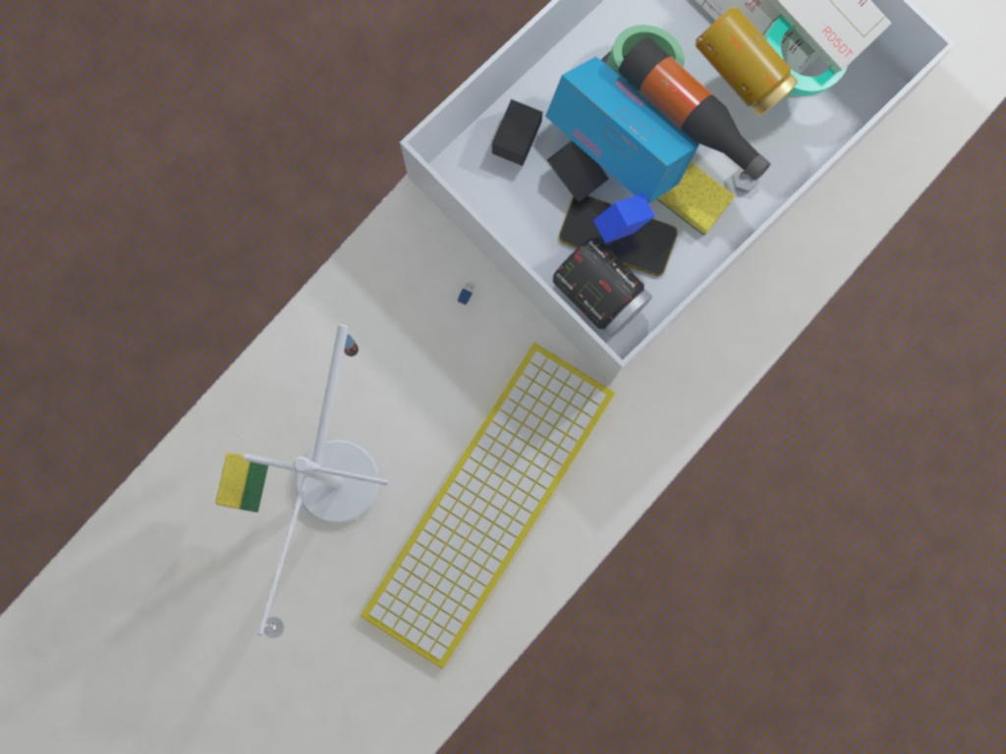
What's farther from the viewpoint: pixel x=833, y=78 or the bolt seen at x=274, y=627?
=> Looks like pixel x=833, y=78.
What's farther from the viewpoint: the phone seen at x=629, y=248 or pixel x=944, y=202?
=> Looks like pixel x=944, y=202.
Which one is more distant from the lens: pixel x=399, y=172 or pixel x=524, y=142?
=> Pixel x=399, y=172 lies farther out.
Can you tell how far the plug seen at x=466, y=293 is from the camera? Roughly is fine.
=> 1.9 m, roughly.
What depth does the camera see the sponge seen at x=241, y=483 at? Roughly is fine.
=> That's 1.7 m.
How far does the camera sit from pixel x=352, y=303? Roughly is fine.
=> That's 1.9 m.
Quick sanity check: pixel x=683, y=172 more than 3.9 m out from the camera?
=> No.
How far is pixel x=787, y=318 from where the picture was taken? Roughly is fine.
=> 1.9 m.
